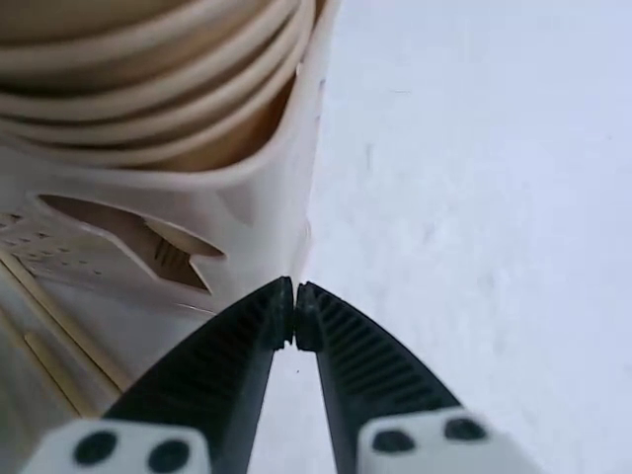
[INFO] range to pixel 165,409: 8.4 cm.
[INFO] camera-to-pixel 425,388 distance: 9.1 cm.
[INFO] measured distance pixel 425,388 to pixel 165,409: 5.1 cm.
[INFO] deeper of pixel 557,138 and pixel 79,384: Pixel 557,138.
[INFO] 3D distance between pixel 284,425 and pixel 33,298: 14.6 cm.
[INFO] measured depth of pixel 401,311: 23.9 cm.
